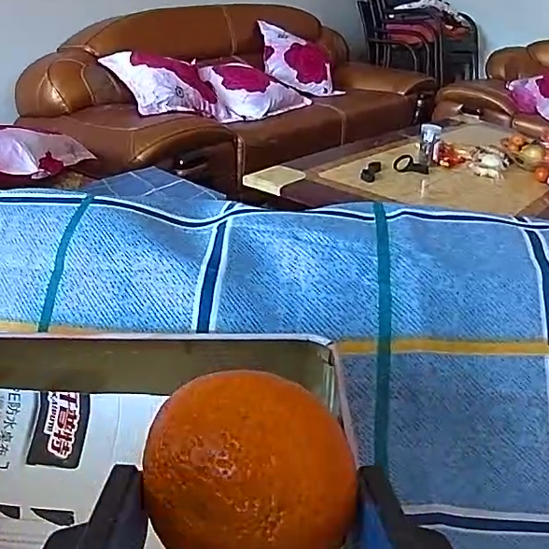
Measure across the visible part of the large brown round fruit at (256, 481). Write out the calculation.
Actual size ~ 4.2 cm
Edges: (143, 481), (356, 481)
Size in pixels = 356 - 143 = 213 px
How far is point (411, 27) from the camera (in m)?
3.227
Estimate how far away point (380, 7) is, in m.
3.349
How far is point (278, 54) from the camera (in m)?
2.703
